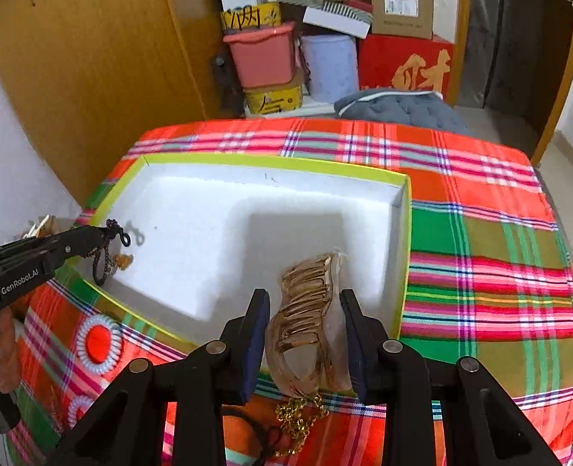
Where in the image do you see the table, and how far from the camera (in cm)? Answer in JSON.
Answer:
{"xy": [473, 253], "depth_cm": 16.5}

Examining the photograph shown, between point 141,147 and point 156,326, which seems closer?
point 156,326

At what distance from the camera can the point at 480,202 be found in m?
0.191

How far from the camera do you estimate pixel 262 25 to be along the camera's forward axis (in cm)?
62.6

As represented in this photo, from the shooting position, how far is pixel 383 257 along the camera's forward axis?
0.178m

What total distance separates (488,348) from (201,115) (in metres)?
0.749

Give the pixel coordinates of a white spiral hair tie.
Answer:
(99, 344)

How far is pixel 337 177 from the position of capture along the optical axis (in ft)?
0.664

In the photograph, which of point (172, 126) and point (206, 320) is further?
point (172, 126)

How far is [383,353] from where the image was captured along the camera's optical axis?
0.070m

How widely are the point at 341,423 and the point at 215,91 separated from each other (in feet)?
2.656

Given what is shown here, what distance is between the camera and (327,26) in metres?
0.627

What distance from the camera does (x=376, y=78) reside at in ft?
2.717

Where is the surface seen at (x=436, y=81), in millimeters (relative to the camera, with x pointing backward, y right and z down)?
(-798, 596, -618)

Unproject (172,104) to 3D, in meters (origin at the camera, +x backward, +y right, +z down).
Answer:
(-0.600, -0.315, -0.345)

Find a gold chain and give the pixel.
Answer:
(299, 414)

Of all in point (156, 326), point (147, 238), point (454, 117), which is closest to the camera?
point (156, 326)

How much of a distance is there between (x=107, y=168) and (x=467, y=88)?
190.9 centimetres

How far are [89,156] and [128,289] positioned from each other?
857mm

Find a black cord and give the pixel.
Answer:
[272,435]

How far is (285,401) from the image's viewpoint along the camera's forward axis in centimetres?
13.3
